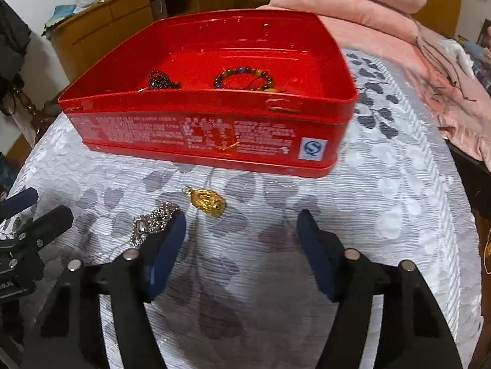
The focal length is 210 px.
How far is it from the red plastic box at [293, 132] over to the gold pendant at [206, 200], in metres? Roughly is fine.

0.07 metres

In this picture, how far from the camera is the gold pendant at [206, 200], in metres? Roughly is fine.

0.13 metres

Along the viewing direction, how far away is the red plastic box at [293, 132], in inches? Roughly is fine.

5 inches

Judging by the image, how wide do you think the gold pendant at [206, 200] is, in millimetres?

15 millimetres

